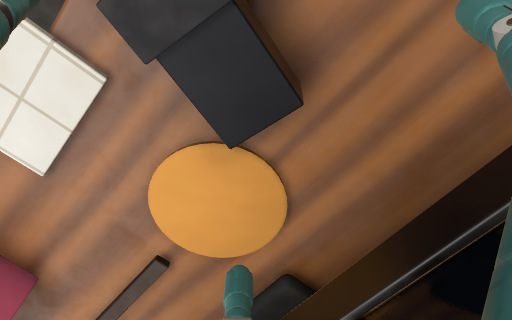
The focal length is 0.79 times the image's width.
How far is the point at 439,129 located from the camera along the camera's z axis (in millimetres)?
361

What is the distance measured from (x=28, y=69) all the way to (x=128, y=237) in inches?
7.68

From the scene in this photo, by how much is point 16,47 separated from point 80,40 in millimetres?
52

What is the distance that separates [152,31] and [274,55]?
0.09m

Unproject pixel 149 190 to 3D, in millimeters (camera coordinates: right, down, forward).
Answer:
(-105, 30, 400)

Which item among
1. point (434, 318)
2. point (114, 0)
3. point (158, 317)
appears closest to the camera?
point (434, 318)

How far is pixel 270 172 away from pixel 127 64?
6.24 inches

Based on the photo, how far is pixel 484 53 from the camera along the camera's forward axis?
12.85 inches

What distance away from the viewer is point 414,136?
365 millimetres

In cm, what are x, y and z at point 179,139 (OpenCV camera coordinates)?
(-7.1, -1.9, 37.7)

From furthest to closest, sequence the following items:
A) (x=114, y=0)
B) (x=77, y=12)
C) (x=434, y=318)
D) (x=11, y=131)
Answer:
(x=11, y=131) > (x=77, y=12) > (x=114, y=0) > (x=434, y=318)

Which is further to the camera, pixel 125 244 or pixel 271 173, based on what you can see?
pixel 125 244

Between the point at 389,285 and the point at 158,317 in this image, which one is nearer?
the point at 389,285

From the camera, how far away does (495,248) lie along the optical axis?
0.23 m

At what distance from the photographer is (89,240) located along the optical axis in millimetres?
444

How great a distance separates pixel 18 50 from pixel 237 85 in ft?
0.62

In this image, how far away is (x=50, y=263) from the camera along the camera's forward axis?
464mm

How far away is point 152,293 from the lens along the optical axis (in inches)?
18.93

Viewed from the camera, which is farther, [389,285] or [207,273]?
[207,273]

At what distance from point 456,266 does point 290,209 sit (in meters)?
0.19

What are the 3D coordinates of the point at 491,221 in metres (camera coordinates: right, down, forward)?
(0.137, 0.036, 0.237)

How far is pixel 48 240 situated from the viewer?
1.465ft

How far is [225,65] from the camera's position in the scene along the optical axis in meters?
0.29
